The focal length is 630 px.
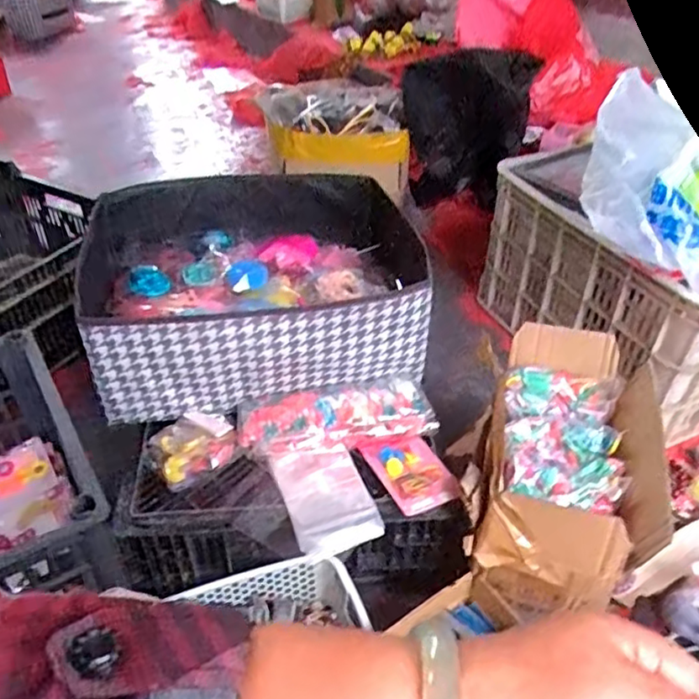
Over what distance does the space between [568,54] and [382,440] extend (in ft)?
3.661

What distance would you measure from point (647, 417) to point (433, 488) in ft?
0.886

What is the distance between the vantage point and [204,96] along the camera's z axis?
2.354 meters

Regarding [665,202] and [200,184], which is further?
[200,184]

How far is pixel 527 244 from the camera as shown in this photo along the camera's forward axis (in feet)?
3.725

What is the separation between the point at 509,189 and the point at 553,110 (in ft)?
1.693

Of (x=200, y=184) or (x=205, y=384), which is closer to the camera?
(x=205, y=384)

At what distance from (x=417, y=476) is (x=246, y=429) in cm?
20.8

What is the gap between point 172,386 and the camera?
74.9 centimetres

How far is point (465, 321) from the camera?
1.300m

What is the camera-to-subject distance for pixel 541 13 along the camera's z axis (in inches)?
56.43

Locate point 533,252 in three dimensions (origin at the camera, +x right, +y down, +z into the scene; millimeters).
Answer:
(332, -175, 1126)

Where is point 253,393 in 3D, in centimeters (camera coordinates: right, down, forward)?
(-12.0, 5.5, 78.4)

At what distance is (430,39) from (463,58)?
2.843 feet

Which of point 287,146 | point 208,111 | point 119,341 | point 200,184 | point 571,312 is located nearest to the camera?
point 119,341

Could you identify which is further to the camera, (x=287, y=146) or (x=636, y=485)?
(x=287, y=146)

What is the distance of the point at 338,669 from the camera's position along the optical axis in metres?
0.228

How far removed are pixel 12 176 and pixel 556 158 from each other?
1.082m

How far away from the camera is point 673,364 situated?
914 mm

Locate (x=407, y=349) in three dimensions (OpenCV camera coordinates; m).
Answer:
(0.073, -0.001, 0.786)

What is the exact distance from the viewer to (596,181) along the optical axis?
903mm

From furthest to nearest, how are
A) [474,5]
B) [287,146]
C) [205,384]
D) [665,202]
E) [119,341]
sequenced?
[474,5]
[287,146]
[665,202]
[205,384]
[119,341]

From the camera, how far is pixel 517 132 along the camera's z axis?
1476 mm
